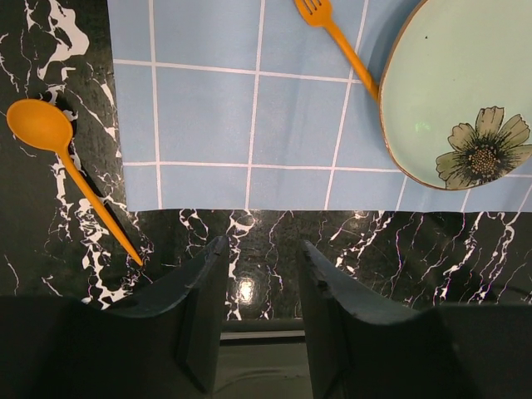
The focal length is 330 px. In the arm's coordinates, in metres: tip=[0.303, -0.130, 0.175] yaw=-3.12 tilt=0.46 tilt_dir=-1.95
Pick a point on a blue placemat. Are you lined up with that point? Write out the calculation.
Blue placemat: pixel (246, 112)
Going straight down, the gripper lands at: (231, 146)
Error right in the picture ≈ 0.014 m
Error up in the picture ≈ 0.031 m
Picture right, in the arm's axes = (cos(yaw), sin(yaw)) = (cos(-3.12), sin(-3.12)) = (-1.000, -0.022)
Picture up, in the arm's axes = (-sin(yaw), cos(yaw)) = (0.022, -1.000)
Move = error right × picture right + error up × picture up = 0.014 × (-1.000, -0.022) + 0.031 × (0.022, -1.000) = (-0.013, -0.031) m
Goal = tip + move = (0.303, -0.130) + (-0.013, -0.031) = (0.290, -0.161) m
Length of the move = √((-0.013)² + (-0.031)²) = 0.034 m
Lined up (within 0.02 m)? 0.034 ≥ 0.02, so no
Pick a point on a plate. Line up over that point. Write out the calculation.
Plate: pixel (455, 95)
Going straight down, the gripper lands at: (231, 146)
Error right in the picture ≈ 0.207 m
Error up in the picture ≈ 0.047 m
Picture right, in the arm's axes = (cos(yaw), sin(yaw)) = (cos(-3.12), sin(-3.12)) = (-1.000, -0.022)
Picture up, in the arm's axes = (-sin(yaw), cos(yaw)) = (0.022, -1.000)
Move = error right × picture right + error up × picture up = 0.207 × (-1.000, -0.022) + 0.047 × (0.022, -1.000) = (-0.206, -0.052) m
Goal = tip + move = (0.303, -0.130) + (-0.206, -0.052) = (0.097, -0.182) m
Length of the move = √((-0.206)² + (-0.052)²) = 0.212 m
Lined up already (within 0.02 m)? 0.212 ≥ 0.02, so no
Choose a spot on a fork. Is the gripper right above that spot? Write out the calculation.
Fork: pixel (318, 14)
Going straight down, the gripper lands at: (231, 146)
Error right in the picture ≈ 0.070 m
Error up in the picture ≈ 0.107 m
Picture right, in the arm's axes = (cos(yaw), sin(yaw)) = (cos(-3.12), sin(-3.12)) = (-1.000, -0.022)
Picture up, in the arm's axes = (-sin(yaw), cos(yaw)) = (0.022, -1.000)
Move = error right × picture right + error up × picture up = 0.070 × (-1.000, -0.022) + 0.107 × (0.022, -1.000) = (-0.068, -0.109) m
Goal = tip + move = (0.303, -0.130) + (-0.068, -0.109) = (0.235, -0.239) m
Length of the move = √((-0.068)² + (-0.109)²) = 0.128 m
Lined up (within 0.02 m)? 0.128 ≥ 0.02, so no
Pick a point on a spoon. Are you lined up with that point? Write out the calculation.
Spoon: pixel (39, 124)
Going straight down, the gripper lands at: (231, 146)
Error right in the picture ≈ -0.149 m
Error up in the picture ≈ 0.026 m
Picture right, in the arm's axes = (cos(yaw), sin(yaw)) = (cos(-3.12), sin(-3.12)) = (-1.000, -0.022)
Picture up, in the arm's axes = (-sin(yaw), cos(yaw)) = (0.022, -1.000)
Move = error right × picture right + error up × picture up = -0.149 × (-1.000, -0.022) + 0.026 × (0.022, -1.000) = (0.150, -0.023) m
Goal = tip + move = (0.303, -0.130) + (0.150, -0.023) = (0.453, -0.153) m
Length of the move = √(0.150² + (-0.023)²) = 0.152 m
Lined up (within 0.02 m)? 0.152 ≥ 0.02, so no
